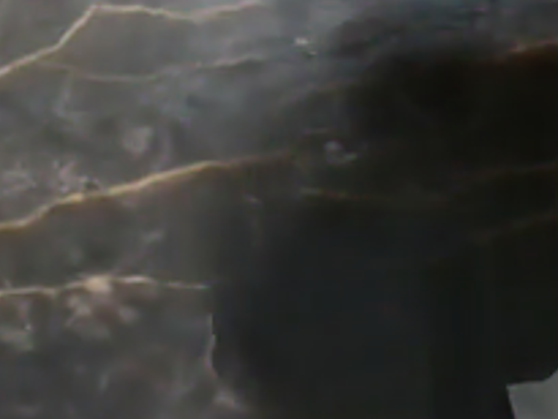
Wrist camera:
Prompt: Depth of the spot at (x=23, y=9) from the viewer? Use inches.
Response: 13.0

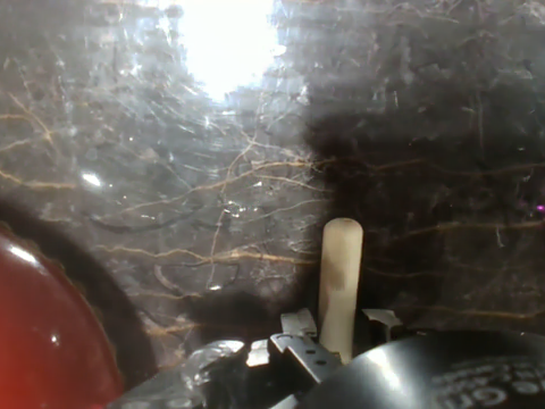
Prompt: Depth of the spot at (x=268, y=131) from the viewer? Use inches.
Response: 7.8

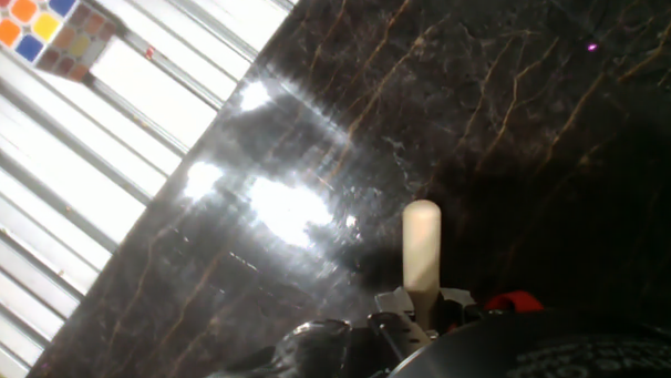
Prompt: Depth of the spot at (x=494, y=233) from the viewer? Use inches.
Response: 14.5

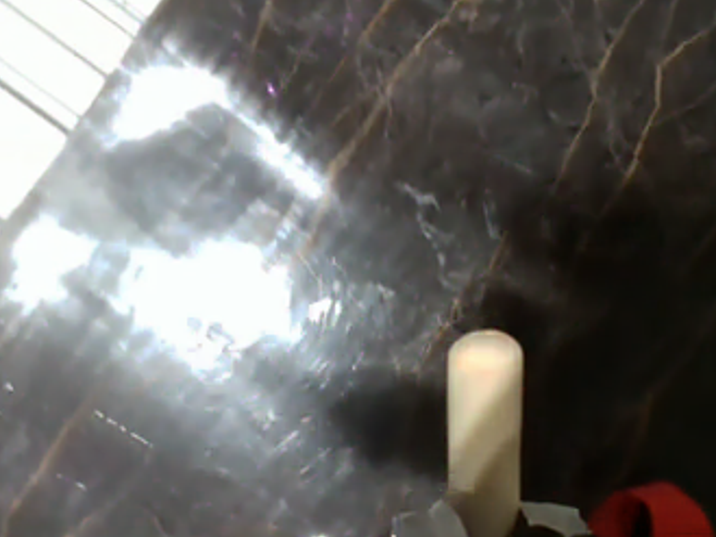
Prompt: Depth of the spot at (x=127, y=185) from the viewer? Use inches.
Response: 14.7

